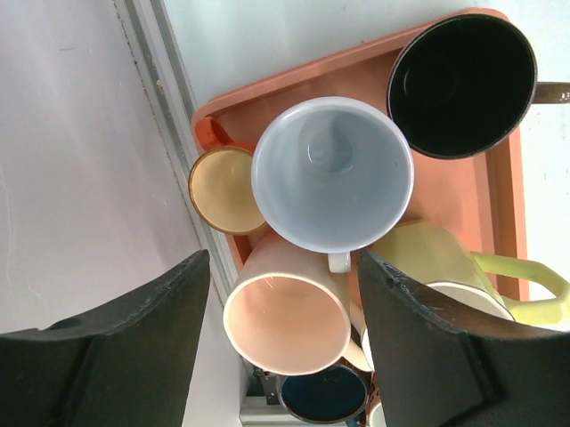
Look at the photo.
the black cup @ (461, 84) depth value (millimetres)	227
yellow cup pixel	(445, 267)
camera range to the pale grey cup (millimetres)	256
peach cup (x, y)	(285, 320)
